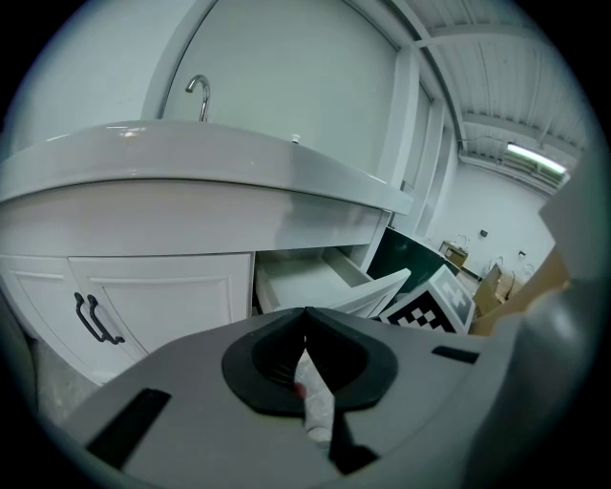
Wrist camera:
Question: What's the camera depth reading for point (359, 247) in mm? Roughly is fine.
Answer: The camera is 364 millimeters from point (359, 247).

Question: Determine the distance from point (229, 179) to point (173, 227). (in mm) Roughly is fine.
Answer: Estimated: 90 millimeters.

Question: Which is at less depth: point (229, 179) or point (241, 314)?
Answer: Point (229, 179) sits closer.

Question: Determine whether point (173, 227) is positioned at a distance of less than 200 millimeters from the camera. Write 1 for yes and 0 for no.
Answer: 1

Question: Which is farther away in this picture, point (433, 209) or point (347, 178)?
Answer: That would be point (433, 209).

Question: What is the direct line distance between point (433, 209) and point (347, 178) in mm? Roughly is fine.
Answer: That's roughly 2864 millimeters.

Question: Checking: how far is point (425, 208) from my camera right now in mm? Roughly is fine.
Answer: I'd estimate 2044 millimeters.

